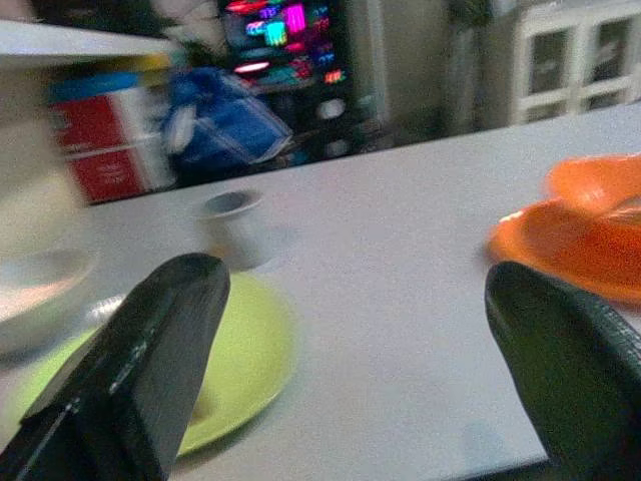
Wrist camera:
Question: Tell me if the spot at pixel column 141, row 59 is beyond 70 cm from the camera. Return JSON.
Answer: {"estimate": true}

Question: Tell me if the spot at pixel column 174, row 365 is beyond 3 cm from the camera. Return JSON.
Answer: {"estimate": true}

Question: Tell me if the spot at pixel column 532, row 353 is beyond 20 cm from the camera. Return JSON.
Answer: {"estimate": false}

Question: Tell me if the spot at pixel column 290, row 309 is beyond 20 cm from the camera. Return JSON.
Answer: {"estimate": true}

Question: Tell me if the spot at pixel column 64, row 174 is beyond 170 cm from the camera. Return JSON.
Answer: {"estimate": false}

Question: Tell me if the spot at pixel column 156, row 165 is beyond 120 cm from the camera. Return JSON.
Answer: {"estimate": false}

